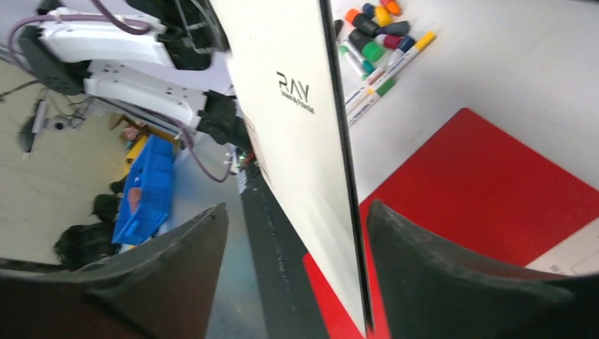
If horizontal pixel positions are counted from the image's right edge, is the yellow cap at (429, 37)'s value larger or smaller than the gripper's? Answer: smaller
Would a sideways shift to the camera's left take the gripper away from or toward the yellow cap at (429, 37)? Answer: away from
